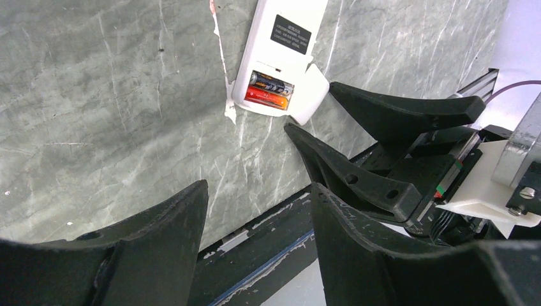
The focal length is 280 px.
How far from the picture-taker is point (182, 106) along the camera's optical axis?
0.607 feet

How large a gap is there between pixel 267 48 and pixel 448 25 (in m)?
0.336

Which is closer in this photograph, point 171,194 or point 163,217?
point 163,217

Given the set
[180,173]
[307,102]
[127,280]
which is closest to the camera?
[127,280]

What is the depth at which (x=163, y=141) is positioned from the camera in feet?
0.607

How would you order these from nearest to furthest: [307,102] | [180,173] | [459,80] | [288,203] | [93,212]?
[93,212] < [180,173] < [307,102] < [288,203] < [459,80]

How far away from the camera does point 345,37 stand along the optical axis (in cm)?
26.0

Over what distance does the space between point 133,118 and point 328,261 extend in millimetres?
139

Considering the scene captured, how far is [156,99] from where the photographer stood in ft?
0.567

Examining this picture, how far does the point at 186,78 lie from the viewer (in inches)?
7.09

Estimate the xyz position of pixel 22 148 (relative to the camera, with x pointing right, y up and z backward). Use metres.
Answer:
(-0.127, 0.003, -0.140)

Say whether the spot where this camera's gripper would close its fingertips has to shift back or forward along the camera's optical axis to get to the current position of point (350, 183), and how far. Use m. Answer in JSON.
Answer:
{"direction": "forward", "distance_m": 0.048}

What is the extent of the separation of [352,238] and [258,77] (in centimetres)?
14.8

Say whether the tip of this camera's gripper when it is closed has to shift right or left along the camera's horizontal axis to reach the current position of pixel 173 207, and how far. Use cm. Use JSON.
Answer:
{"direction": "left", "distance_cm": 3.0}

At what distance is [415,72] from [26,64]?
0.398m

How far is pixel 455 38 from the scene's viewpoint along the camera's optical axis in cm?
40.8

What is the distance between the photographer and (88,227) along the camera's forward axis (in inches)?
6.87

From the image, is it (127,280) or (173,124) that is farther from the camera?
(173,124)

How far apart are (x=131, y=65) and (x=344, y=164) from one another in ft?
0.512

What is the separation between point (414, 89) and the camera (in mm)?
383

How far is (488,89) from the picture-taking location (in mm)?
601

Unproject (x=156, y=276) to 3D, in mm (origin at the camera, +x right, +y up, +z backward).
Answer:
(-34, -37, -83)

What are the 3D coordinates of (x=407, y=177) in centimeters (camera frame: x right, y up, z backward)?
(9.8, -1.6, -19.6)

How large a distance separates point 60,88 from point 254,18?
124 mm

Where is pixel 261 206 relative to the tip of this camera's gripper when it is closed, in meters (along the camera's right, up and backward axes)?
(-0.002, -0.033, -0.120)

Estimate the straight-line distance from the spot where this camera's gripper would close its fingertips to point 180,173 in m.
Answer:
0.079

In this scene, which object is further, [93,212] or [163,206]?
[93,212]
